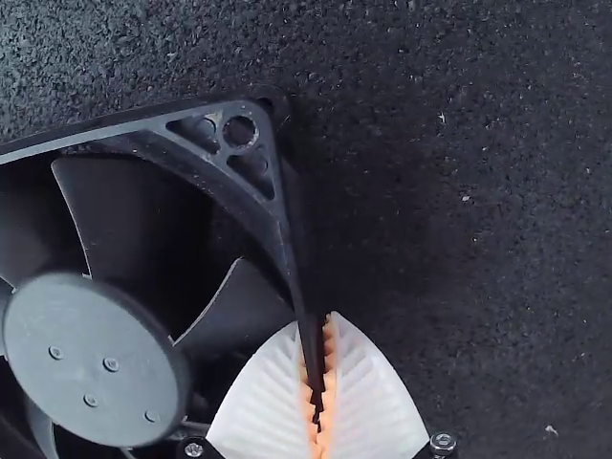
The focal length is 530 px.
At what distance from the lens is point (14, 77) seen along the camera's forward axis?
0.102 metres

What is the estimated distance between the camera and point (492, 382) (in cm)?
12.7

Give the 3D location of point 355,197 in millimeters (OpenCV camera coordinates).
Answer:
(9, -9, 110)

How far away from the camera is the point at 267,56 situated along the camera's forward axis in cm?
10.0

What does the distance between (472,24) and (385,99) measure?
0.025 metres

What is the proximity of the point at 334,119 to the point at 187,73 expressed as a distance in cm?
3.2

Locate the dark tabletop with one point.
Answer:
[477,192]

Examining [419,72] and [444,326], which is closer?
[419,72]

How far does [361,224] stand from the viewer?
112 millimetres

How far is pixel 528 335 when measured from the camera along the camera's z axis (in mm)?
121

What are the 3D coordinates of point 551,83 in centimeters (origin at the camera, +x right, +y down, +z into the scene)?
(5.1, -3.4, 9.7)

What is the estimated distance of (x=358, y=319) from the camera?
12.1 centimetres

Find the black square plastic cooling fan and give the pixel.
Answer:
(143,288)

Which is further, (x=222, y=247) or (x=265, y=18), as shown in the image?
(x=222, y=247)

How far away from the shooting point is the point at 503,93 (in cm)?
9.9

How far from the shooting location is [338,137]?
10.5 cm

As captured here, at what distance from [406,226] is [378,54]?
37 millimetres

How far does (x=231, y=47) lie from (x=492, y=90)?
0.054 meters
